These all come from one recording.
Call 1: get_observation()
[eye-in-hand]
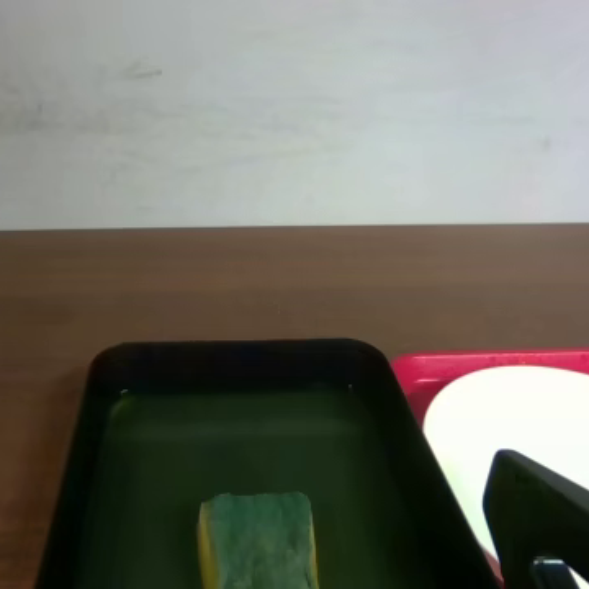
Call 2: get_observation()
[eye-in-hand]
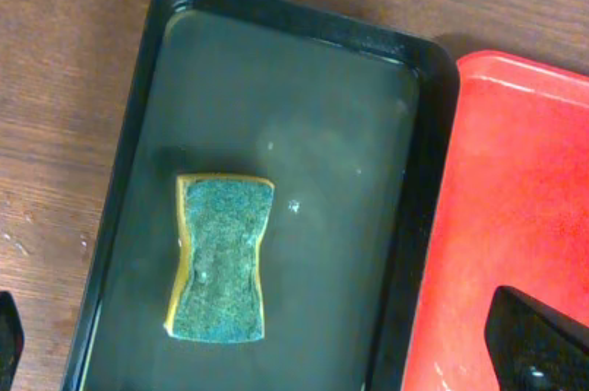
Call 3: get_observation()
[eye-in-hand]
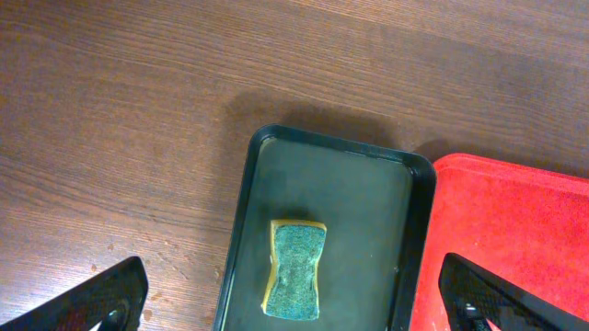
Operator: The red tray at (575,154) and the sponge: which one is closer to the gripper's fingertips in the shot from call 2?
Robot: sponge
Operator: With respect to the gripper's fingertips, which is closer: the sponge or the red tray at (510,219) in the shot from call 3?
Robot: sponge
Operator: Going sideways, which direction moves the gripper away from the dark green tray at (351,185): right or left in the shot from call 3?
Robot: left
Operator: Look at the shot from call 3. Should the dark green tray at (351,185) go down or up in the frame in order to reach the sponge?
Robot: down
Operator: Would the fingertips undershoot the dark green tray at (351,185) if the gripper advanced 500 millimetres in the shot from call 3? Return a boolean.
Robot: false
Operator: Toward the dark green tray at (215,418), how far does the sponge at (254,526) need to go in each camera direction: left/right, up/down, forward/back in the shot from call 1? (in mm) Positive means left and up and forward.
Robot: [21, 28, 97]
